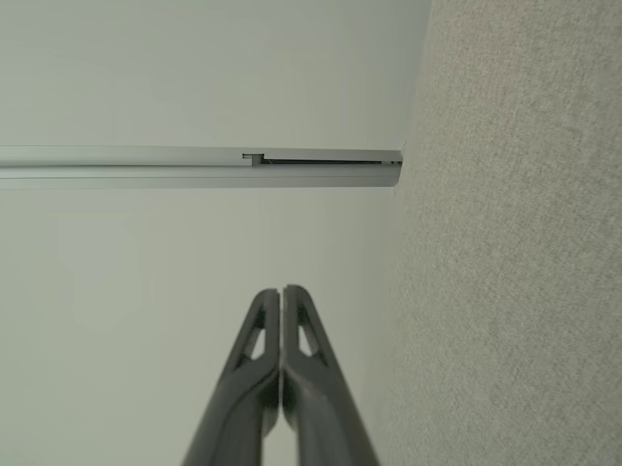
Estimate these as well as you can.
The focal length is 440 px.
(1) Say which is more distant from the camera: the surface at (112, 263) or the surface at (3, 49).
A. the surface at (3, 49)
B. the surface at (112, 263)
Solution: B
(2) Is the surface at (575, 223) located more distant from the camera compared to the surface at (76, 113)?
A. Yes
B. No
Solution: B
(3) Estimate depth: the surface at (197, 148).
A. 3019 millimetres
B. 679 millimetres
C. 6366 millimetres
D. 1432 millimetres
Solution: B
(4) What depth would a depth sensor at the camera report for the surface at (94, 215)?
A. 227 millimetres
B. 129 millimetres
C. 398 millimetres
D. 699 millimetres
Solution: D
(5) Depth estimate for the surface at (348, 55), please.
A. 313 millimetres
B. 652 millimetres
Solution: B
